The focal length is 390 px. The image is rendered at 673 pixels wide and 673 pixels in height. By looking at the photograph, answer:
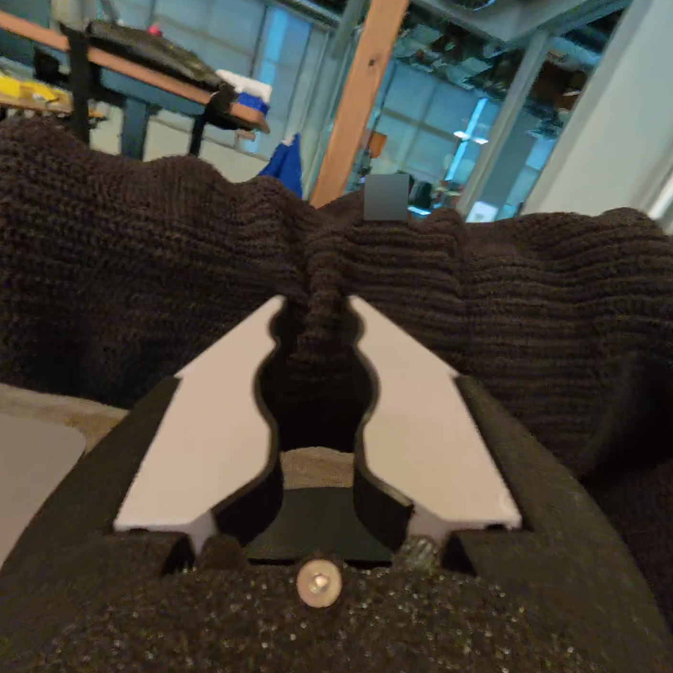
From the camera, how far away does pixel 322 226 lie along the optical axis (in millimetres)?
171

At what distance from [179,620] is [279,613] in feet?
0.041

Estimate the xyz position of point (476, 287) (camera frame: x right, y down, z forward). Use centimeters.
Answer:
(6.2, -2.2, 17.5)

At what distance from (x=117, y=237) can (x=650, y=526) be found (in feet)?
0.817

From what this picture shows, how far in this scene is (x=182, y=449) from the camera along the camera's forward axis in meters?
0.074

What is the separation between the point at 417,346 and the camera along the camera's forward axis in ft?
0.350

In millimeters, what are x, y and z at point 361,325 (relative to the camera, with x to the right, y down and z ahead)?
(7, -3, 118)

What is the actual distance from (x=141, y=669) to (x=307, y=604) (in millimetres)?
20

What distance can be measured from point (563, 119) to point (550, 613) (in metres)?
6.443

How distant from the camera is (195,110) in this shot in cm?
116.9

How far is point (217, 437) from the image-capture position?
3.03 inches

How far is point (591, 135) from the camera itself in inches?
89.64

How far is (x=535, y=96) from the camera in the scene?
496.7cm

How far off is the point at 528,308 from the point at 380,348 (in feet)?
0.333

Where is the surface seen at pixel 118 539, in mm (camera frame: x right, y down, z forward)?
(-35, 32, 59)

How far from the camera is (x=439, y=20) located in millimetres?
4159

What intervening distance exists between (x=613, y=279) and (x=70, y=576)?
0.669 ft

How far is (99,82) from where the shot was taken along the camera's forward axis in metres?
1.136
